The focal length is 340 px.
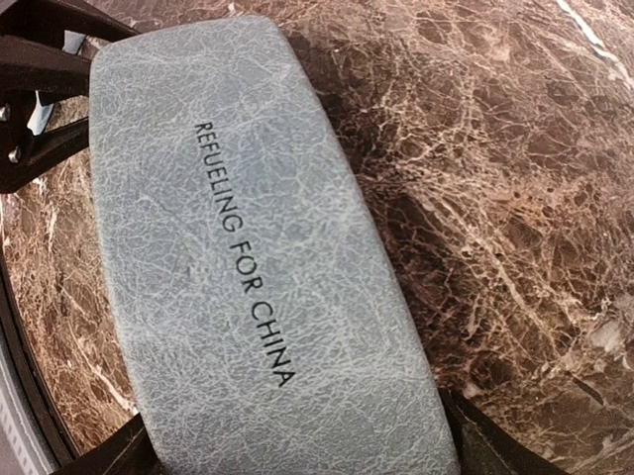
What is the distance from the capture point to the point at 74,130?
0.114m

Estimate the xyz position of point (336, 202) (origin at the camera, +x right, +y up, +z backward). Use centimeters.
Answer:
(0.7, 0.8, -8.0)

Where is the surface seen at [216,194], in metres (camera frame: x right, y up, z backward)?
(-0.021, 0.010, -0.076)

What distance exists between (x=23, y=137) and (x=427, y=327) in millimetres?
171

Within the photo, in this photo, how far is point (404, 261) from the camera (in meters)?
0.107

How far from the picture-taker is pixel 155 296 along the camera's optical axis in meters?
0.068

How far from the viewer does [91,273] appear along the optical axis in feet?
0.521

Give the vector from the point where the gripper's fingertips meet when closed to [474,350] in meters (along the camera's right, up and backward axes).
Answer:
(0.052, 0.016, -0.001)

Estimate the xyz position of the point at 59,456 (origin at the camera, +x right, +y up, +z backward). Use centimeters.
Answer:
(-17.3, -15.3, -15.9)

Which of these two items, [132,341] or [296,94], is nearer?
[132,341]

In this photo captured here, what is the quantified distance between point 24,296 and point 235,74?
0.764 ft

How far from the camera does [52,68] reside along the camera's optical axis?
85 mm

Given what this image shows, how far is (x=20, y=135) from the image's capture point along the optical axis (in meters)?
0.100

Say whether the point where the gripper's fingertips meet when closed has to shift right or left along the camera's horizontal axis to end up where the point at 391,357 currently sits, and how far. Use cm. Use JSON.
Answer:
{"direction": "right", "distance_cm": 1.8}

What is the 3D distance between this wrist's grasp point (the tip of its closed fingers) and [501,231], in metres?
0.082

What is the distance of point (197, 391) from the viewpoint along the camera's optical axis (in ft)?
0.208

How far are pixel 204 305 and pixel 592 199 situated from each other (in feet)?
0.401

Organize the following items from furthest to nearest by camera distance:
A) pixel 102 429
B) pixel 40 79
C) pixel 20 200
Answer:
pixel 20 200 > pixel 102 429 > pixel 40 79

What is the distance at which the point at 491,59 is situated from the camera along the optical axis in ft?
0.340

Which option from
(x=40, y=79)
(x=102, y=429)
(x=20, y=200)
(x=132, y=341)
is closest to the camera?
(x=132, y=341)

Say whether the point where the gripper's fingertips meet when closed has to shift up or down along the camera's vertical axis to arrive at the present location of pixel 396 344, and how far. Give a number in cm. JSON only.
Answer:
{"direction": "up", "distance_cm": 2.8}

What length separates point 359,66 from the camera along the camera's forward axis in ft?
0.399

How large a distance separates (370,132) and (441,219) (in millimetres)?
40

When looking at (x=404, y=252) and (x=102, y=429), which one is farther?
(x=102, y=429)

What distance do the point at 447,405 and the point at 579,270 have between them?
0.061 m

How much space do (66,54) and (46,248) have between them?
0.484 feet

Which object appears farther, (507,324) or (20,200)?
(20,200)
